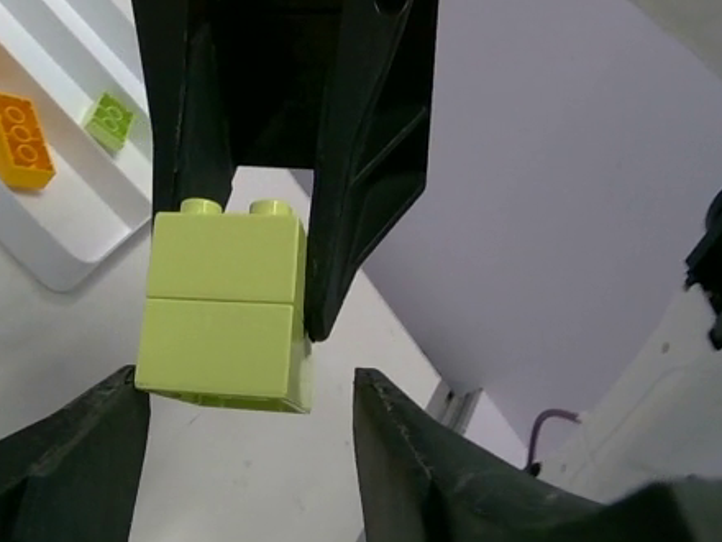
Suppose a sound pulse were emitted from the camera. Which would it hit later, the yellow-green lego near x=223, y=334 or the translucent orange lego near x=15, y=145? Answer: The translucent orange lego.
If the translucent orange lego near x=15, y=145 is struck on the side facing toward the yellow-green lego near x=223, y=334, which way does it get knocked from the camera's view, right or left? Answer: Left.
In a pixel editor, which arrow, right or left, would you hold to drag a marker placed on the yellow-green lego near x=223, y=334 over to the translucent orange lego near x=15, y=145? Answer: Left.
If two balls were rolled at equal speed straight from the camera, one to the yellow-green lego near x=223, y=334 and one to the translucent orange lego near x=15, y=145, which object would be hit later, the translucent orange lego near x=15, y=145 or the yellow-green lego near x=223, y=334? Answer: The translucent orange lego.
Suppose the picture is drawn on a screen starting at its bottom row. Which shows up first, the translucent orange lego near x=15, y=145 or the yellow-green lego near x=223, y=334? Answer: The yellow-green lego.
